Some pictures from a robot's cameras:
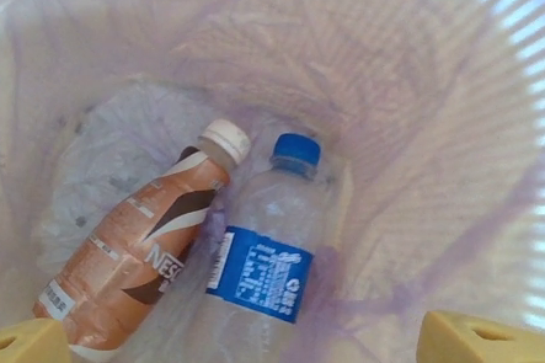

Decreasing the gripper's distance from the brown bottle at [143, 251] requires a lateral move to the left.
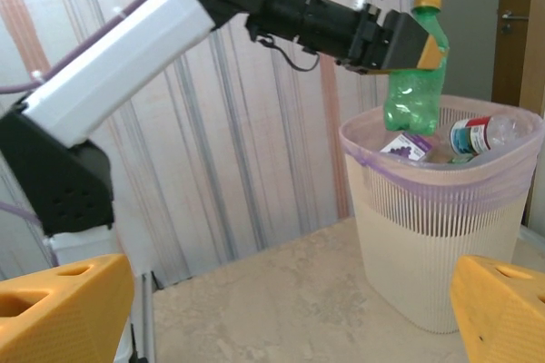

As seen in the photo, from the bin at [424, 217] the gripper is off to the left.
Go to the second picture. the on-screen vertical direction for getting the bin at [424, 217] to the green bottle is up
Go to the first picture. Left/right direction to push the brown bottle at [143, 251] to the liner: right.
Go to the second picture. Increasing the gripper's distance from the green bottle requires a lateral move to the left.
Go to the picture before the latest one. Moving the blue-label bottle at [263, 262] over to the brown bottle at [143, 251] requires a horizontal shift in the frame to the left.
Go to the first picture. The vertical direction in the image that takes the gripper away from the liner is down.
